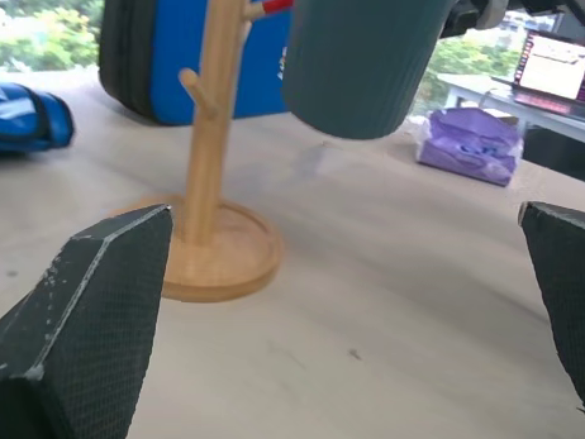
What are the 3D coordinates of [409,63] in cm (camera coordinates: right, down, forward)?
(6.2, -8.3, 26.1)

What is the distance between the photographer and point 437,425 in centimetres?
24.1

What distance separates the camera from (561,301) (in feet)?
0.277

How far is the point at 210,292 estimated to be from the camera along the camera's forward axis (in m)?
0.290

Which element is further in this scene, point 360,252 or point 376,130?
point 360,252

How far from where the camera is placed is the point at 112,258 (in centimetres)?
7.3

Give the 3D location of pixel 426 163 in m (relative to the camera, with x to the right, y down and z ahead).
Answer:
(0.167, -0.070, 0.618)

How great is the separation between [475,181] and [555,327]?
549 mm

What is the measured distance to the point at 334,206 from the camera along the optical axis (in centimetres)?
44.4

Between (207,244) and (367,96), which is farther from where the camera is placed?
(207,244)

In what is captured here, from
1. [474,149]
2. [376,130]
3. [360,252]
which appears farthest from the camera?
[474,149]

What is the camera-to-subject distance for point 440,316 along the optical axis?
32.3 centimetres

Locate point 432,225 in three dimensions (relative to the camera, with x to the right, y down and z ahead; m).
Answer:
(0.126, 0.005, 0.448)

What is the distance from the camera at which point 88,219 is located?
33.5 centimetres

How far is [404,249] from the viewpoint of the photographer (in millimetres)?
396

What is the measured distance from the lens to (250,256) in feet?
1.078

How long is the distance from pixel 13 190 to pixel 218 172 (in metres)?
0.162

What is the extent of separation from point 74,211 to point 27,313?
0.991 ft

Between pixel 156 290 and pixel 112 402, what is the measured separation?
0.080 feet

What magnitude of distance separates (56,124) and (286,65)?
201 mm

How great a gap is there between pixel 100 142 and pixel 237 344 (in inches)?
10.81

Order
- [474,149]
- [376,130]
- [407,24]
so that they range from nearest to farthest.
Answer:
[407,24] < [376,130] < [474,149]

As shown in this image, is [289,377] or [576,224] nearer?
[576,224]
